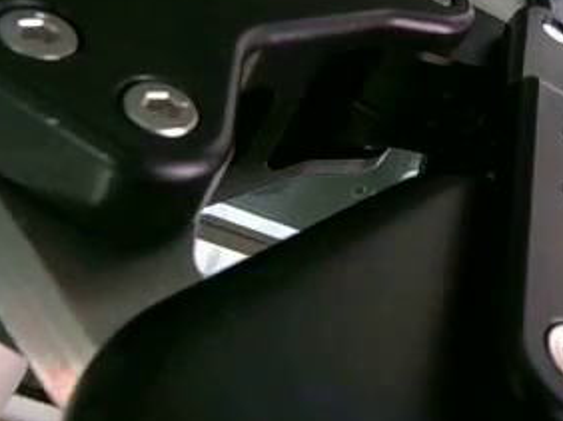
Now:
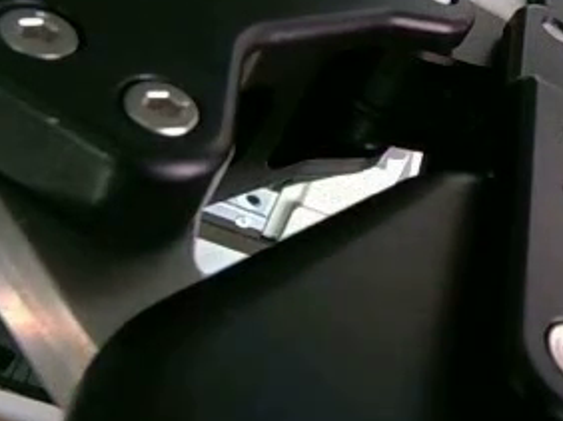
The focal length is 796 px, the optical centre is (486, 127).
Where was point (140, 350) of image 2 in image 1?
on the gripper
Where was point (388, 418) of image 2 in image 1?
on the gripper
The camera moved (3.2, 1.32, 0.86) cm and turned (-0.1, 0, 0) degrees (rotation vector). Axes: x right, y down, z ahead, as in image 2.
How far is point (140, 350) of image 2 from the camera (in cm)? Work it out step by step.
In image 1: it moves with the camera, so can't triangulate
Depth: about 6.0 cm
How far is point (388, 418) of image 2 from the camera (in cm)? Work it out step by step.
In image 1: it moves with the camera, so can't triangulate
Depth: about 6.5 cm
